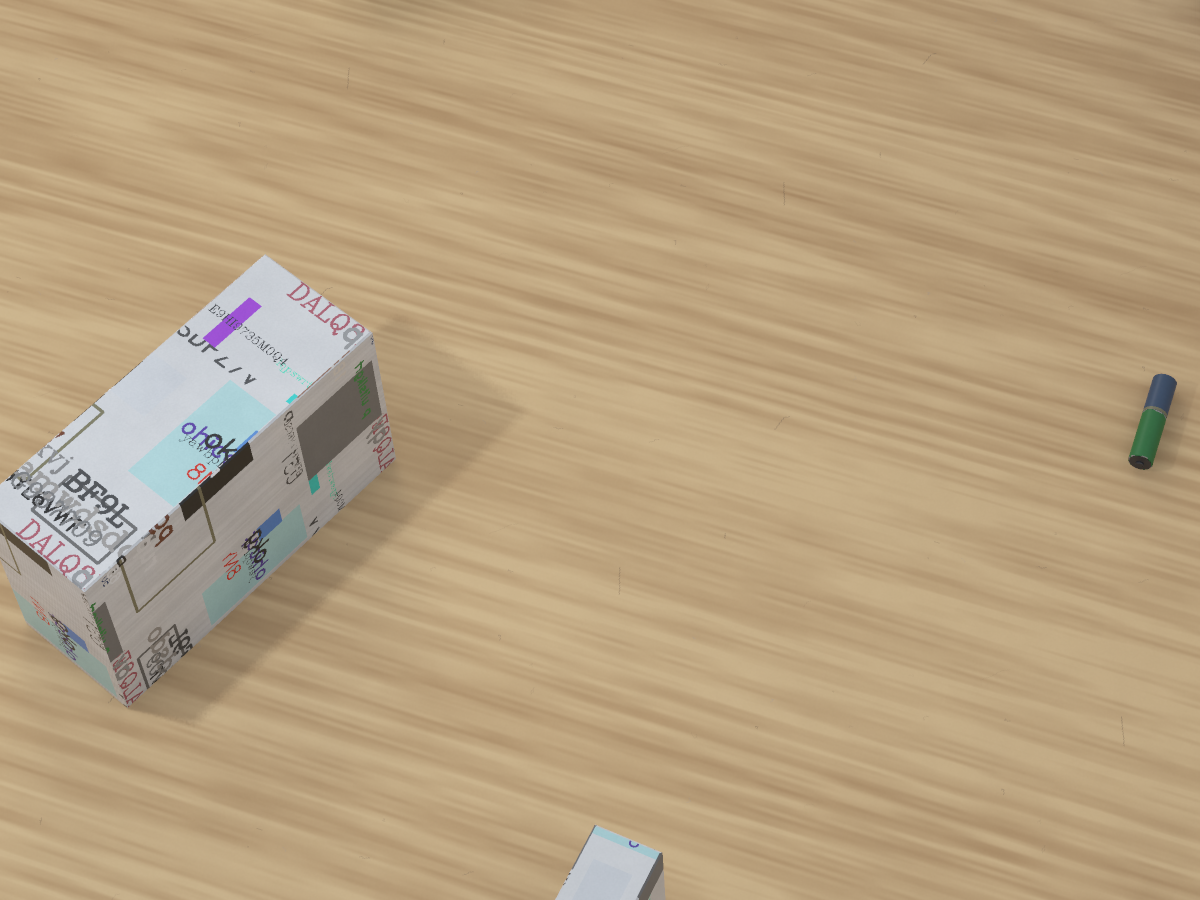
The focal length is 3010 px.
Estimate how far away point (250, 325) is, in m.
1.21
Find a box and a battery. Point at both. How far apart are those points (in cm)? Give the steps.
Box: at (194, 478), depth ≈ 117.2 cm
Battery: at (1152, 421), depth ≈ 126.7 cm
Gap in the image plane ≈ 39.2 cm
Depth gap = 126.7 - 117.2 = 9.5 cm
Total distance = √(gap in the image plane² + depth gap²) = √(39.2² + 9.5²) = 40.3 cm
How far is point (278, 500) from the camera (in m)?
1.23
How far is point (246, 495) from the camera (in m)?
1.20
